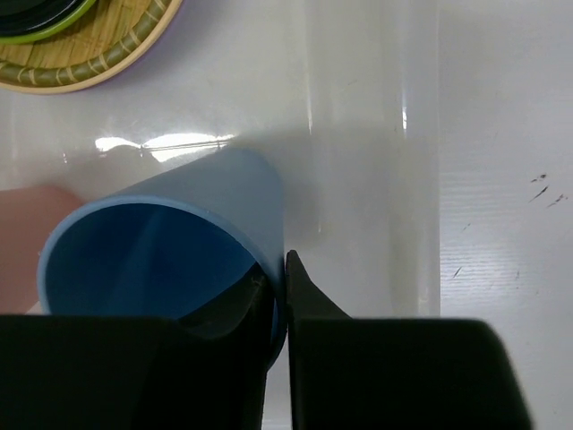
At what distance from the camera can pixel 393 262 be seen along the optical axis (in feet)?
0.874

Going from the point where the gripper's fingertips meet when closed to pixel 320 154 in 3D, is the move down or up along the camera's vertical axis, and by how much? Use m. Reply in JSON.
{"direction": "up", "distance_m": 0.059}

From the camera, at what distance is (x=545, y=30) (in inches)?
8.71

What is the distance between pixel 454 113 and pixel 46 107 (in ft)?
0.900

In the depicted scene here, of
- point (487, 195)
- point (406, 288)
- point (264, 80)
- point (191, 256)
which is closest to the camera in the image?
point (191, 256)

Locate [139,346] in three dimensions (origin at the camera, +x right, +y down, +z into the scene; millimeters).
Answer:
(-14, 12, 32)

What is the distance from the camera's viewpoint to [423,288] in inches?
10.73

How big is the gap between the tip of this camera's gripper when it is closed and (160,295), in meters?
0.063

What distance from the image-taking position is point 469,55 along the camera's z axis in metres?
0.225

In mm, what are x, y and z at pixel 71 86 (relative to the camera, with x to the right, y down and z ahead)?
(-123, -69, 192)

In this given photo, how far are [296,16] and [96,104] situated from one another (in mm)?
143

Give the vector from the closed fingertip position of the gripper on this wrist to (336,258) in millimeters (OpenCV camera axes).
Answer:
(37, 16, 116)

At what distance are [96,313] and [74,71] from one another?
13.6 cm

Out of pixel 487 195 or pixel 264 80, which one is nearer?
pixel 264 80

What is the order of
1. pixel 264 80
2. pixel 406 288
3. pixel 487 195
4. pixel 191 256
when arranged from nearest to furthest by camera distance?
pixel 191 256
pixel 264 80
pixel 487 195
pixel 406 288

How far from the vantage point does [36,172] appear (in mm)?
245

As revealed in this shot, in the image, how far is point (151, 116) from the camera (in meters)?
0.234

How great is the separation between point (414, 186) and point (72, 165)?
241 millimetres

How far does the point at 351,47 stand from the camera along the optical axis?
0.735 feet

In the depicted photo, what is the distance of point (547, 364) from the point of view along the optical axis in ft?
0.951

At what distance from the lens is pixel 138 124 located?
23.6cm

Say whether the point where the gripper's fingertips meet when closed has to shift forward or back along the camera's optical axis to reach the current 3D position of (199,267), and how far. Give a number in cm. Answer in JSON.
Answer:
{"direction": "forward", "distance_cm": 4.0}

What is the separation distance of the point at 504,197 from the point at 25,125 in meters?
0.338

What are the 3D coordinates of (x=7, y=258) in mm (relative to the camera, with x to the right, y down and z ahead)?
(-140, 22, 169)

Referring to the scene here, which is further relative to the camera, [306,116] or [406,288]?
[406,288]

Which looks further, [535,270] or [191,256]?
[535,270]

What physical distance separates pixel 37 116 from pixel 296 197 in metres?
0.184
